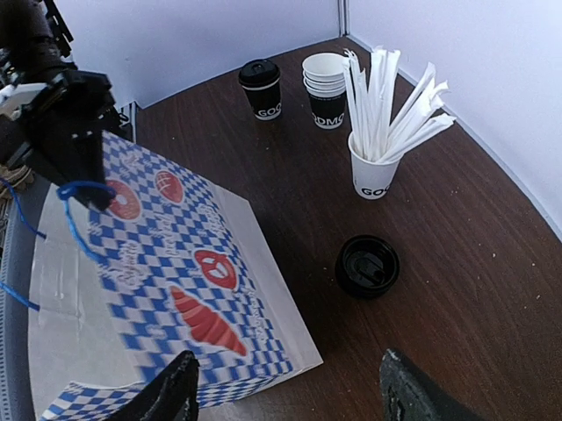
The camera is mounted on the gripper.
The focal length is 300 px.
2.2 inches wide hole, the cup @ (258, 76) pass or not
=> no
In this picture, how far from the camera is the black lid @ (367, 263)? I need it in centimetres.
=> 41.4 centimetres
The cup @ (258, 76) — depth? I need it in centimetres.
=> 55.4 centimetres
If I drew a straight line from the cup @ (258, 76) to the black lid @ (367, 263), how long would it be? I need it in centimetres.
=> 40.8 centimetres
